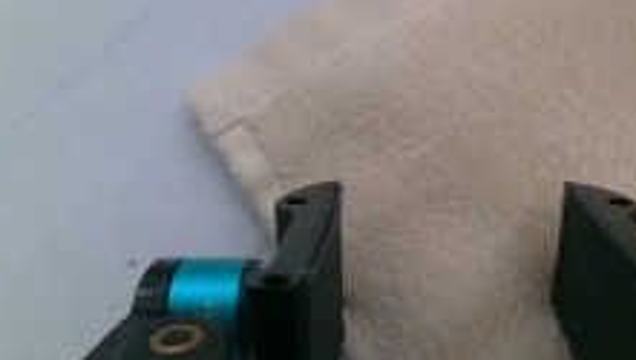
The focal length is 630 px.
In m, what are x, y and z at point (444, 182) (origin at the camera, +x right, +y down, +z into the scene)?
(0.021, 0.000, 0.101)

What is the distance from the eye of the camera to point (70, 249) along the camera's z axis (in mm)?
124

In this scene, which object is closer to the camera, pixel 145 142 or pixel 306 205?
pixel 306 205

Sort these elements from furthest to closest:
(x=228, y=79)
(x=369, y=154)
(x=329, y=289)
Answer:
(x=228, y=79)
(x=369, y=154)
(x=329, y=289)

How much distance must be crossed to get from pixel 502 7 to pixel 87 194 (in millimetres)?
93

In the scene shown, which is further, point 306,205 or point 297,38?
point 297,38

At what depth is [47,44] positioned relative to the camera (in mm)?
144

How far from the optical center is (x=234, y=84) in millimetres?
133

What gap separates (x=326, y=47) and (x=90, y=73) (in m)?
0.050

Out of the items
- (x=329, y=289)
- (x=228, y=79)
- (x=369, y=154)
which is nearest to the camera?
(x=329, y=289)

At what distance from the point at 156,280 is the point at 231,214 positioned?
40mm

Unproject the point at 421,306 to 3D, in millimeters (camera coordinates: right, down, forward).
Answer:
(16, 19, 92)

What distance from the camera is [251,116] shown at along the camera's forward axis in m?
0.129

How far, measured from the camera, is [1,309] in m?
0.122

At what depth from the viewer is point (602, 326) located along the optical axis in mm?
77

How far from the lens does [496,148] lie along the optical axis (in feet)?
0.338

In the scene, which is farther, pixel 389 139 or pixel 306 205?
pixel 389 139

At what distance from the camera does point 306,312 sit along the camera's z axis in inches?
2.81

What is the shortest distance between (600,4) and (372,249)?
74mm

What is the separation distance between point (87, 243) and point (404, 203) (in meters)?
0.063

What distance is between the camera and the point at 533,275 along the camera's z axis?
0.305 feet

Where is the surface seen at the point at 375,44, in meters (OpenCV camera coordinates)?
(0.012, -0.028, 0.131)
